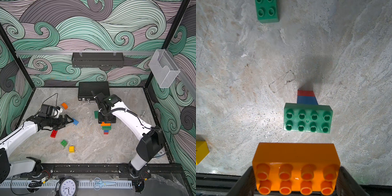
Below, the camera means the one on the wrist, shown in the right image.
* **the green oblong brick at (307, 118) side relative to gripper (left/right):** Right
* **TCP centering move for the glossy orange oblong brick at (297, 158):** Right by 0.1 centimeters and up by 1.7 centimeters
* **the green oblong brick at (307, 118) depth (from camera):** 15.7 centimeters
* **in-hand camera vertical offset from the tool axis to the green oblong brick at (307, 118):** Up by 0.3 centimeters
